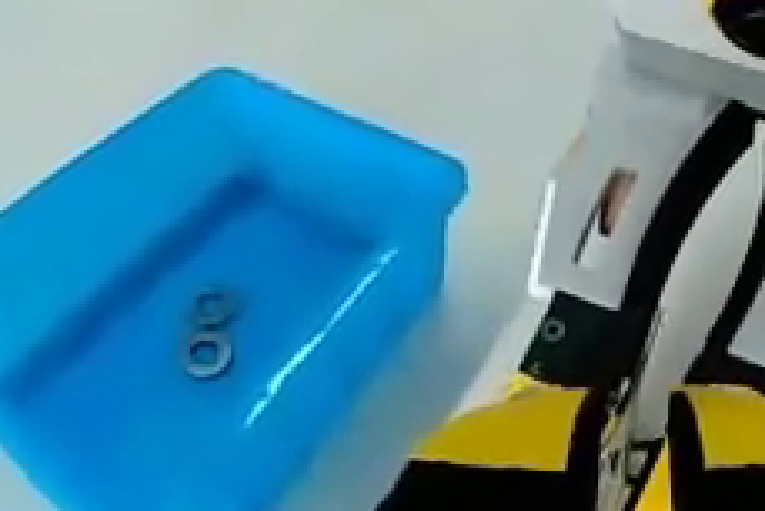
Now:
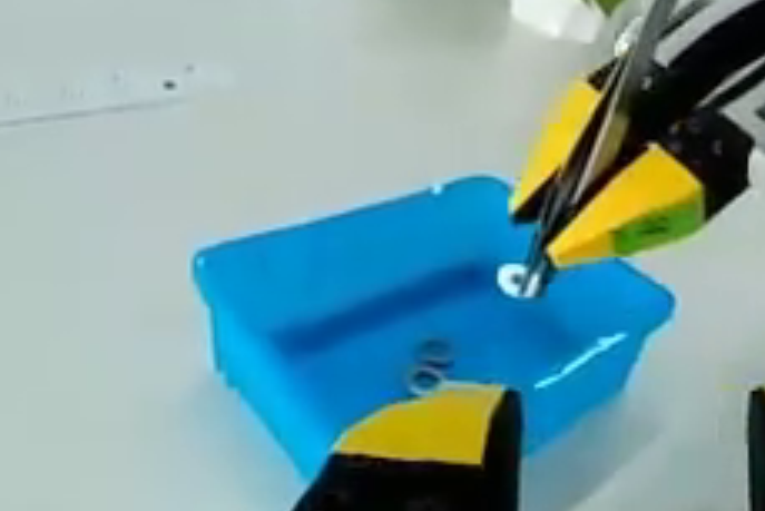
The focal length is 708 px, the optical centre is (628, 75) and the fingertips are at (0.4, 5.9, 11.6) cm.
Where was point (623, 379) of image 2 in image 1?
[436, 278]
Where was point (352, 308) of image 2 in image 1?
[105, 288]
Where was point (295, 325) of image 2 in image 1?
[37, 340]
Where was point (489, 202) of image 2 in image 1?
[235, 97]
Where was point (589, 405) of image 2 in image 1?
[410, 320]
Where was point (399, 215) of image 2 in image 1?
[133, 148]
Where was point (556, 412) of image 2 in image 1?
[372, 337]
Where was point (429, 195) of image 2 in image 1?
[155, 113]
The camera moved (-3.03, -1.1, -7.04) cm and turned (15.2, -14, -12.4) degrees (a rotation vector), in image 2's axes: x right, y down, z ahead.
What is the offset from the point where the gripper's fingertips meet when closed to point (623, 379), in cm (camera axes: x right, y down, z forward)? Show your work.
In image 1: (436, 278)
Lens distortion: too large to triangulate
Depth by eye ≈ 29.3 cm
Right of the camera ≈ -0.3 cm
Down from the camera ≈ 13.4 cm
Offset = (right, down, depth) - fingertips = (-0.3, 13.4, 29.3) - (0.4, 5.9, 11.6) = (-0.7, 7.5, 17.7) cm
Between the fingers? no
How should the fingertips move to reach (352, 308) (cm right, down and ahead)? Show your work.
In image 1: (105, 288)
Lens distortion: too large to triangulate
Depth by eye ≈ 28.8 cm
Right of the camera ≈ -12.4 cm
Down from the camera ≈ 10.5 cm
Offset = (right, down, depth) - fingertips = (-12.4, 10.5, 28.8) - (0.4, 5.9, 11.6) = (-12.8, 4.6, 17.2) cm
Between the fingers? no
